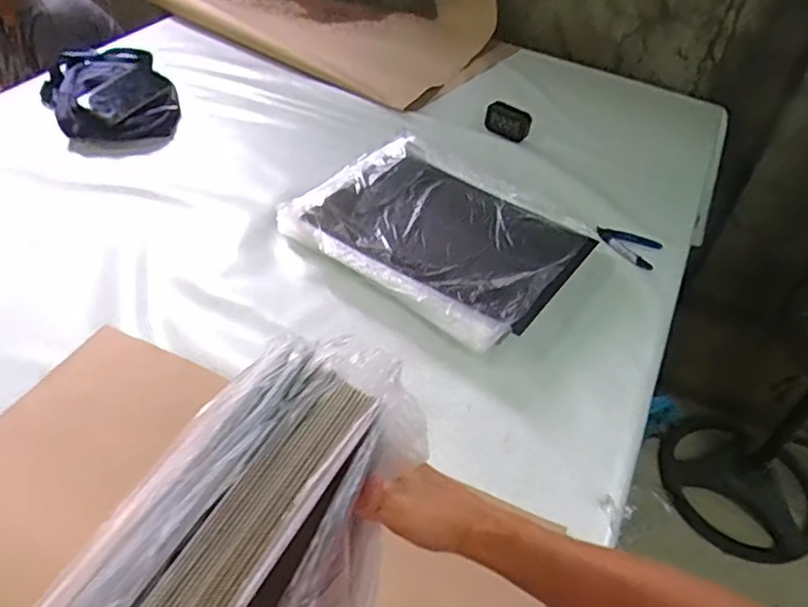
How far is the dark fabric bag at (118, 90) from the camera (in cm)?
118.6
